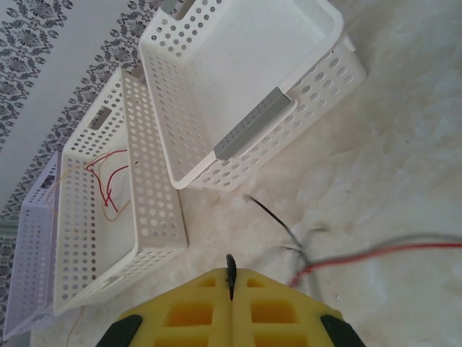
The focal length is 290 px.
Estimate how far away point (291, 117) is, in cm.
25.9
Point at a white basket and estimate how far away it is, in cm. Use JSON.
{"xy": [103, 256], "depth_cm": 53.0}
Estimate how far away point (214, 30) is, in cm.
44.4
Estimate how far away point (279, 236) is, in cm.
28.8
